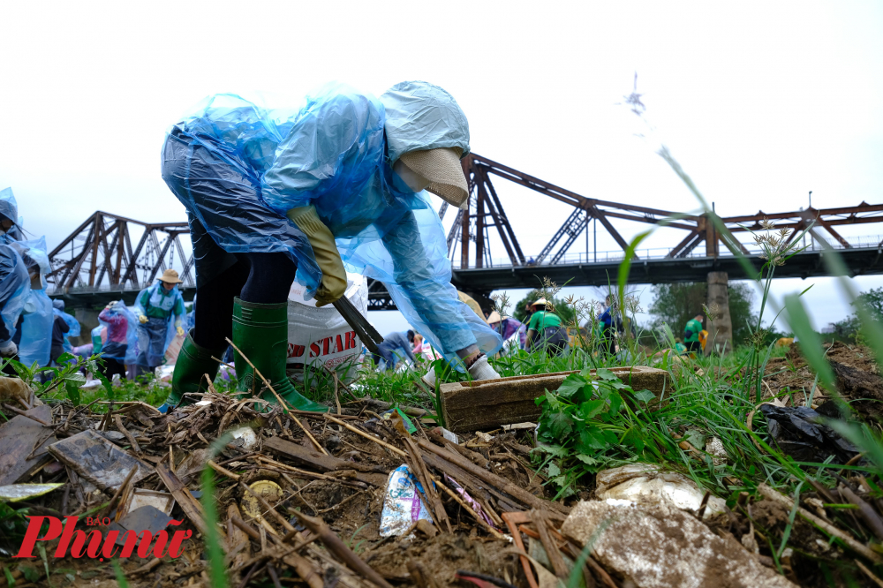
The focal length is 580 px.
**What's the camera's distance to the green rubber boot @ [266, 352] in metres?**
1.66

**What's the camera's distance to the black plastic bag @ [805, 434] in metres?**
1.11

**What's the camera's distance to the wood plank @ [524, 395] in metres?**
1.49

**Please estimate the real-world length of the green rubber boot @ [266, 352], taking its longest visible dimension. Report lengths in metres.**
0.36

